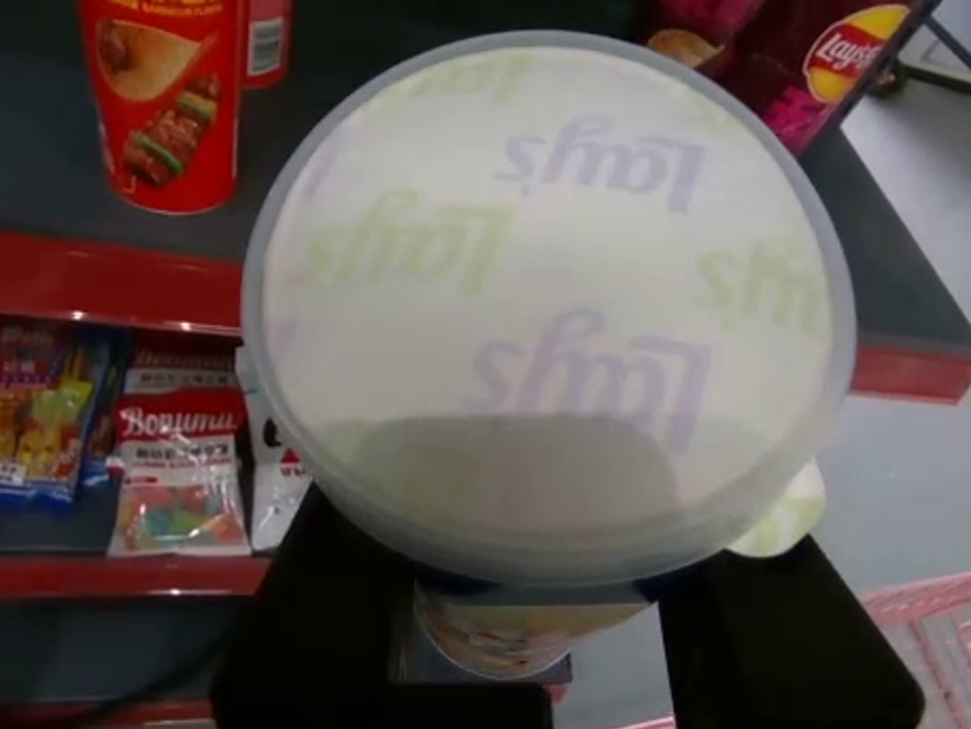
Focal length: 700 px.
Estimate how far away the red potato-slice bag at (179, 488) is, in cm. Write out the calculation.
Real size ≈ 16.5 cm
Edge pixels: (179, 392), (179, 553)
Apparent size = 553 - 392 = 161 px
Distance = focal length * real size / apparent size = 700 * 16.5 / 161 = 71.7 cm
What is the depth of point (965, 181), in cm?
278.9
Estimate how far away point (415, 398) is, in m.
0.071
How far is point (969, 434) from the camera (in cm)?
203.2
